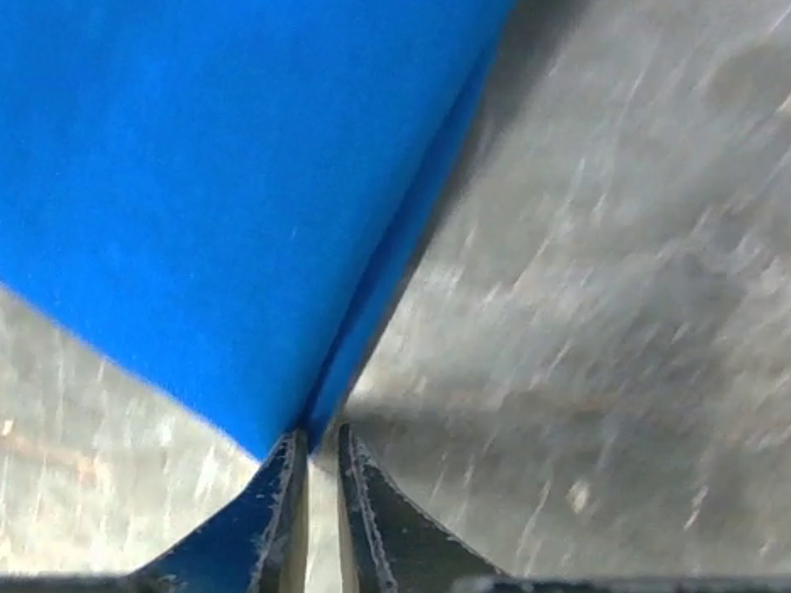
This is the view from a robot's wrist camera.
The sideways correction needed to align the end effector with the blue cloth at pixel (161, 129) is 3 cm to the left.
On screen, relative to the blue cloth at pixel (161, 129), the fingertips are lower.
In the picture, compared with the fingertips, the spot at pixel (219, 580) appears lower.
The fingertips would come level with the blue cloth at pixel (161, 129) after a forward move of 3 cm.
